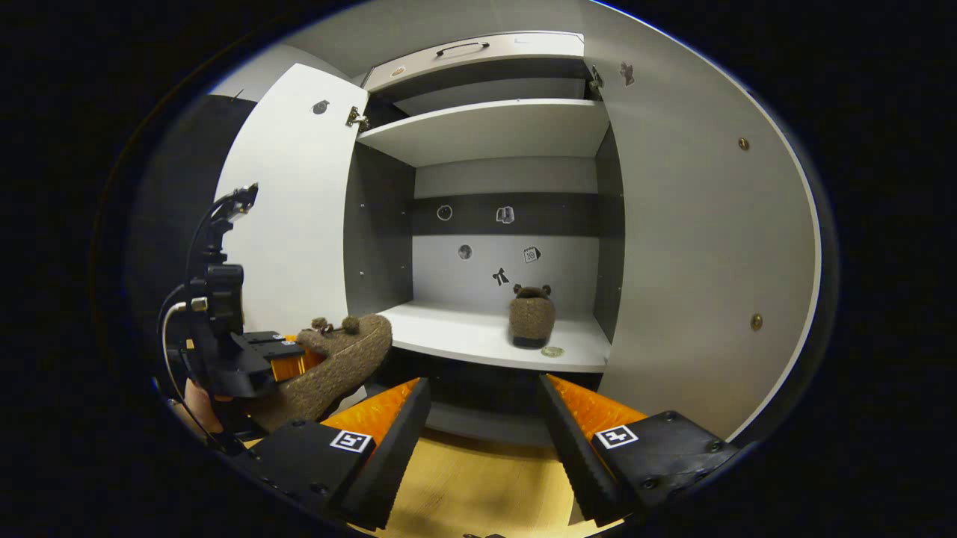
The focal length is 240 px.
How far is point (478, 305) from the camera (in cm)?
63.4
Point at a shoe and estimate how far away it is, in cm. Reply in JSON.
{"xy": [531, 317], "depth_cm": 35.4}
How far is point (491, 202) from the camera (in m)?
0.583
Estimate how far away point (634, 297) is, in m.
0.226
